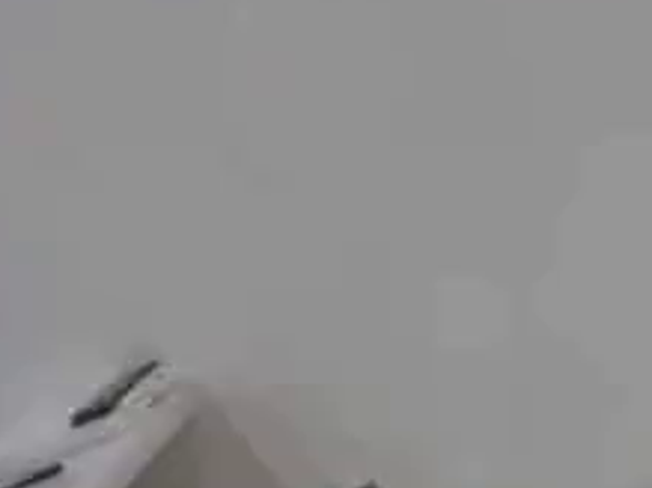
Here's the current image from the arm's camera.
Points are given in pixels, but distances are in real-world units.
The spot at (266,361) and the spot at (28,123) sit about 24.1 centimetres from each other.
Given the spot at (552,221) and the spot at (90,313), the farther one from the lens is the spot at (90,313).
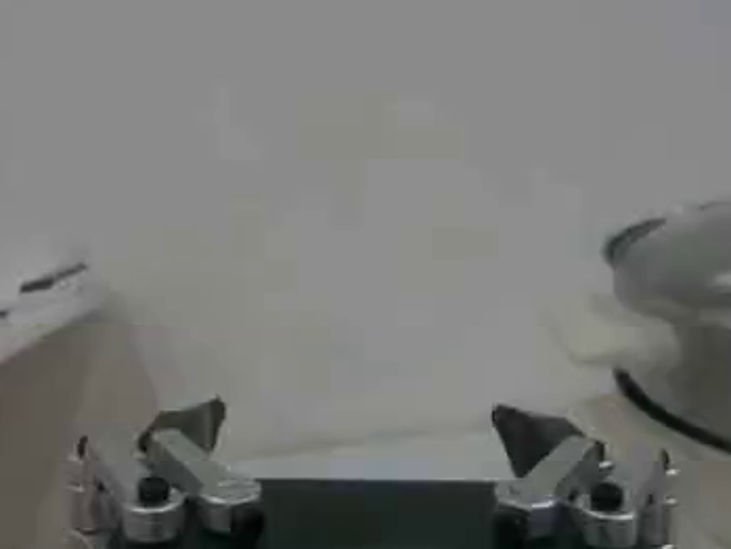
The spot at (606,298) and the spot at (189,225) sit about 46.9 centimetres from each other.
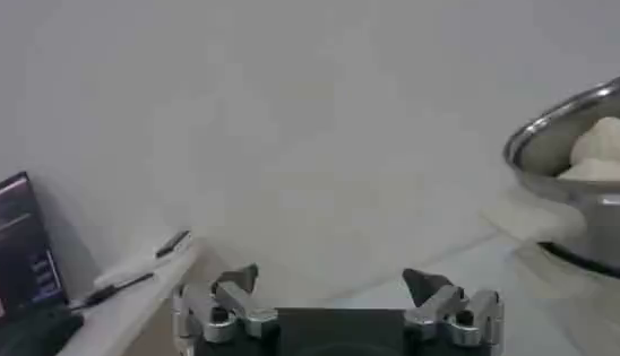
The spot at (540,49) and the spot at (120,77) sit about 69.8 centimetres from each other.
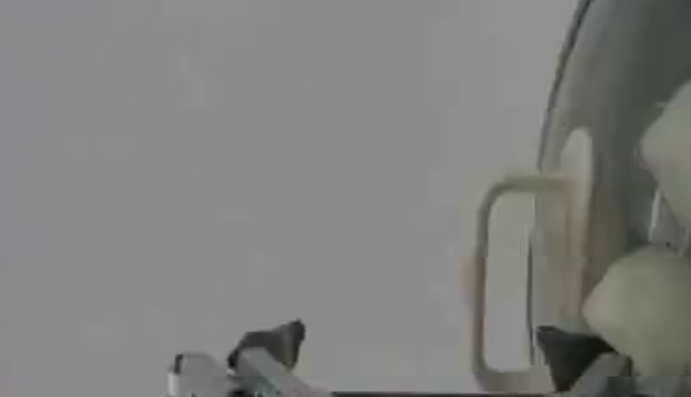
The spot at (388,69) and the spot at (358,25) sit about 5.2 centimetres from each other.
